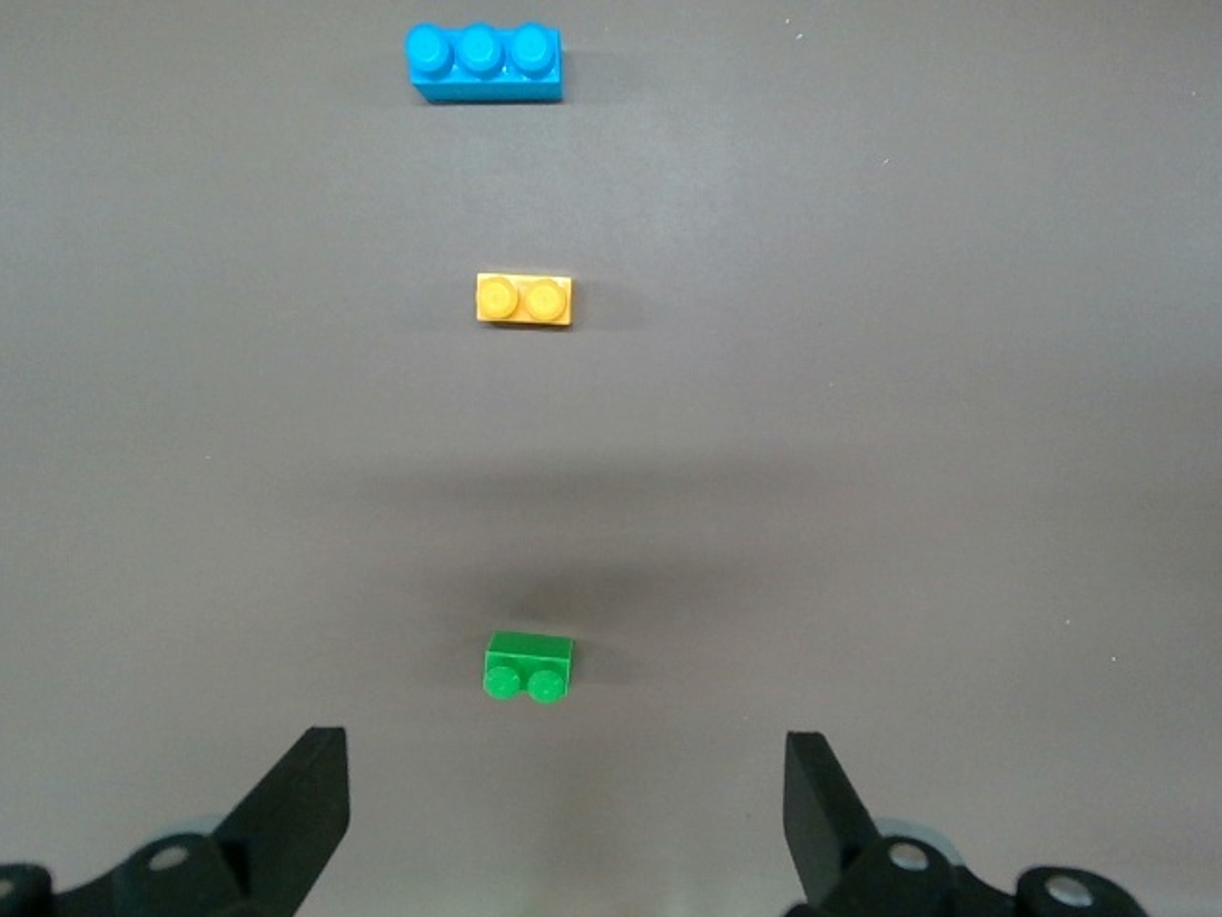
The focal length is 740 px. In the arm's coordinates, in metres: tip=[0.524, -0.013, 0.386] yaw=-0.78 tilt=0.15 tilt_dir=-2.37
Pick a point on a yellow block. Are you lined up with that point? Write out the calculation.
Yellow block: at (506, 297)
Going straight down, the gripper lands at: (603, 424)
Gap right in the image ≈ -0.060 m
Gap up in the image ≈ 0.093 m
Image right, in the arm's axes = (cos(yaw), sin(yaw)) = (cos(-0.78), sin(-0.78)) = (0.711, -0.703)
Image up, in the arm's axes = (-sin(yaw), cos(yaw)) = (0.703, 0.711)
Move = gap right * image right + gap up * image up = -0.060 * (0.711, -0.703) + 0.093 * (0.703, 0.711) = (0.023, 0.108) m
Goal = tip + move = (0.524, -0.013) + (0.023, 0.108) = (0.547, 0.095) m
Distance to move = sqrt(0.023^2 + 0.108^2) = 0.110 m
Lined up (within 0.02 m)? 0.110 >= 0.02, so no
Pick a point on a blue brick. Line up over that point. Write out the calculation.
Blue brick: at (478, 62)
Going straight down, the gripper lands at: (603, 424)
Gap right in the image ≈ -0.069 m
Gap up in the image ≈ 0.234 m
Image right, in the arm's axes = (cos(yaw), sin(yaw)) = (cos(-0.78), sin(-0.78)) = (0.711, -0.703)
Image up, in the arm's axes = (-sin(yaw), cos(yaw)) = (0.703, 0.711)
Move = gap right * image right + gap up * image up = -0.069 * (0.711, -0.703) + 0.234 * (0.703, 0.711) = (0.115, 0.215) m
Goal = tip + move = (0.524, -0.013) + (0.115, 0.215) = (0.639, 0.202) m
Distance to move = sqrt(0.115^2 + 0.215^2) = 0.244 m
Lined up before moving (within 0.02 m)? 0.244 >= 0.02, so no
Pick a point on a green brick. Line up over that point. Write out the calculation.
Green brick: at (531, 663)
Going straight down, the gripper lands at: (603, 424)
Gap right in the image ≈ -0.057 m
Gap up in the image ≈ -0.170 m
Image right, in the arm's axes = (cos(yaw), sin(yaw)) = (cos(-0.78), sin(-0.78)) = (0.711, -0.703)
Image up, in the arm's axes = (-sin(yaw), cos(yaw)) = (0.703, 0.711)
Move = gap right * image right + gap up * image up = -0.057 * (0.711, -0.703) + (-0.170) * (0.703, 0.711) = (-0.160, -0.081) m
Goal = tip + move = (0.524, -0.013) + (-0.160, -0.081) = (0.364, -0.094) m
Distance to move = sqrt((-0.160)^2 + (-0.081)^2) = 0.179 m
Lined up before moving (within 0.02 m)? 0.179 >= 0.02, so no
